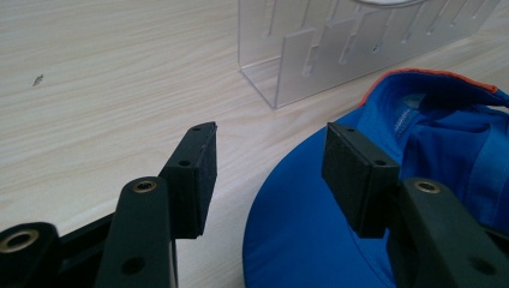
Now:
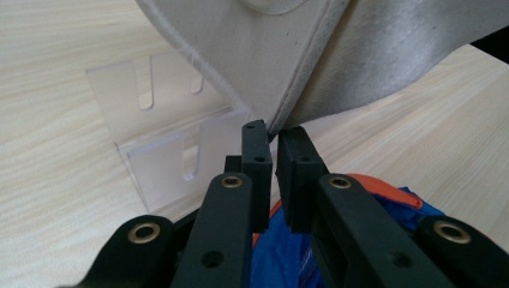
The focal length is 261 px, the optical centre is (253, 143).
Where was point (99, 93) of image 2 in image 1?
[244, 15]
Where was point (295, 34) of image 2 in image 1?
out of view
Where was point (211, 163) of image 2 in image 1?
[322, 66]
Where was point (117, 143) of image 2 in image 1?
[240, 65]
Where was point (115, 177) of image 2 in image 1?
[242, 85]
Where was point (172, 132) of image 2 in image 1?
[278, 60]
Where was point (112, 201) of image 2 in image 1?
[243, 98]
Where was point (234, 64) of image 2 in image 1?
out of view
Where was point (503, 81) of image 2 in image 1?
out of view
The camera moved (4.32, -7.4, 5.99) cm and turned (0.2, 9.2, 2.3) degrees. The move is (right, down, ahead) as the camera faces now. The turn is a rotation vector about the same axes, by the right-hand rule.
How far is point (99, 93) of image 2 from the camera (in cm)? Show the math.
In image 1: (244, 15)
Lens distortion: small
With the camera's turn undone = (244, 15) rotated by (-0.2, -9.2, -2.3) degrees = (196, 15)
Shift in x = 196 - 99 = 97 px
Pixels from centre = 196 - 253 = -57 px
Depth = (focal length · move right - pixels from centre · move ahead) / shift = (261 · 4.32 - (-57) · 5.99) / 97 = (1127.52 - (-341.43)) / 97 = 1468.95 / 97 = 15.1 cm
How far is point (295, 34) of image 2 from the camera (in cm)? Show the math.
In image 1: out of view, so can't triangulate
Estimated depth ≈ 9.4 cm
